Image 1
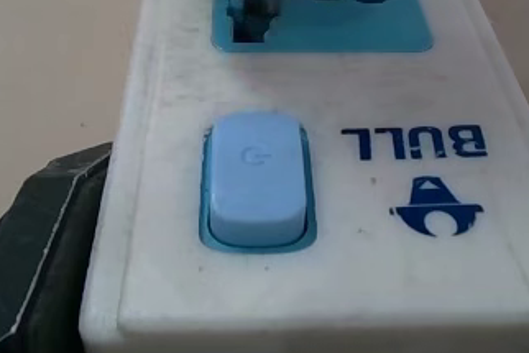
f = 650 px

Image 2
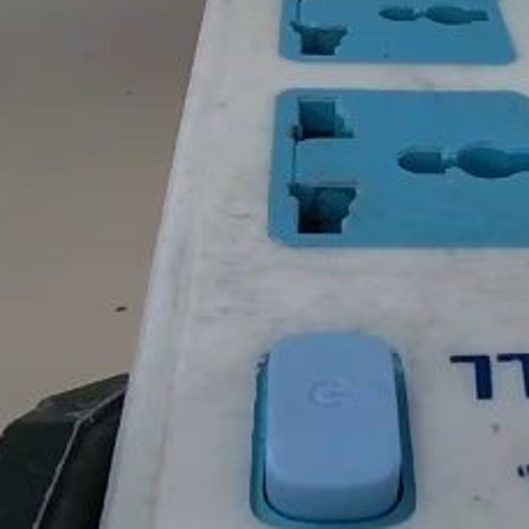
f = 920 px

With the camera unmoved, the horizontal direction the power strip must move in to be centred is left.
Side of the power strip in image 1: right.
